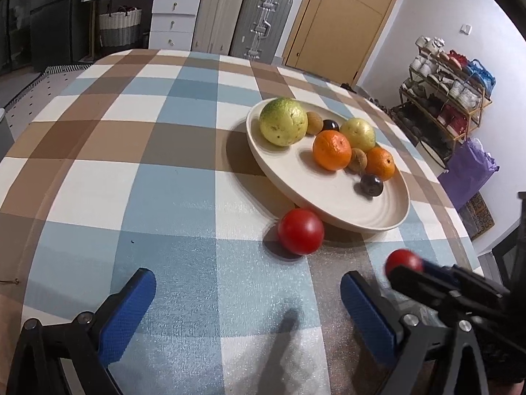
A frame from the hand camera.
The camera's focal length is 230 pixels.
Query: Exceeds 2.9 inches in width: the free tomato seen at [301, 230]? Write 1 for yes and 0 for no.
Result: 0
Query: Okay, the free tomato seen at [301, 230] versus the round table seen at [166, 182]: which one's closer to the camera?
Result: The free tomato.
